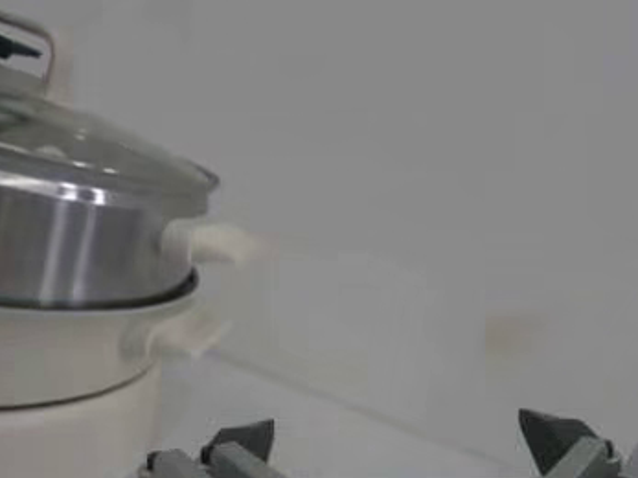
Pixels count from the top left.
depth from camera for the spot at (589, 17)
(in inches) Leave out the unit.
22.7
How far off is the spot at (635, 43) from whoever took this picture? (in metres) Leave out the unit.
0.568
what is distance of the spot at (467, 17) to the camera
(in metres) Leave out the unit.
0.607
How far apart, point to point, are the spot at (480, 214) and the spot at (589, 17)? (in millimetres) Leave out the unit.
213
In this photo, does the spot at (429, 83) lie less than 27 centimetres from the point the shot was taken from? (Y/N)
N
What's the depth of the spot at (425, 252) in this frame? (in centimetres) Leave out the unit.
63.4
